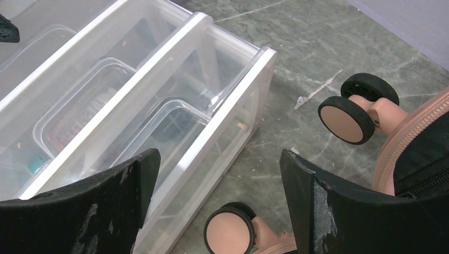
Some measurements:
What's the grasp width for the wheel at <347, 120>, in inches? A rough figure will do. Digits only.
=> 2
I want to know how far the organizer at <153, 81> is from the camera. (in inches) A rough figure will do. Digits only.
=> 7
